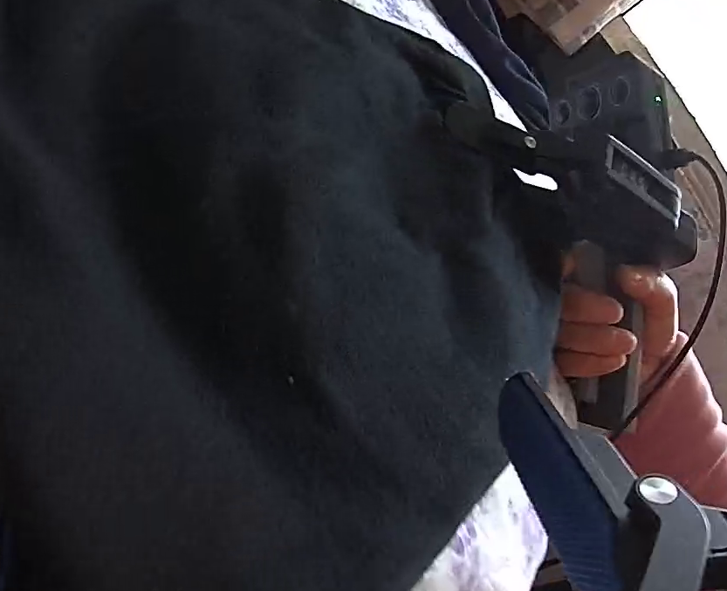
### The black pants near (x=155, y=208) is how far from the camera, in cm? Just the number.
11.3

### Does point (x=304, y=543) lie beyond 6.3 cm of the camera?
Yep

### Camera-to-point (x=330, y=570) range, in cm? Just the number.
10.3

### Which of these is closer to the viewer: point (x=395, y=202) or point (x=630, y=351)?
point (x=395, y=202)

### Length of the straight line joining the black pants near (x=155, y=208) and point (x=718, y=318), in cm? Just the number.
104.6

